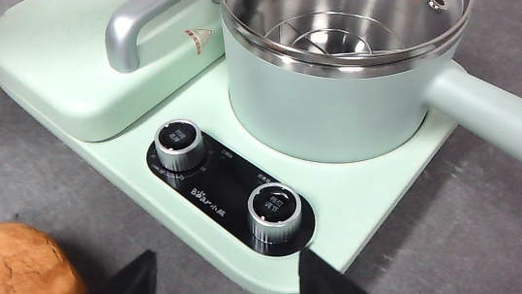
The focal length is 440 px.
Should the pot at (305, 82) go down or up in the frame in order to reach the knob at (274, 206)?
down
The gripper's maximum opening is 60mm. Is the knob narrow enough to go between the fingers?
yes
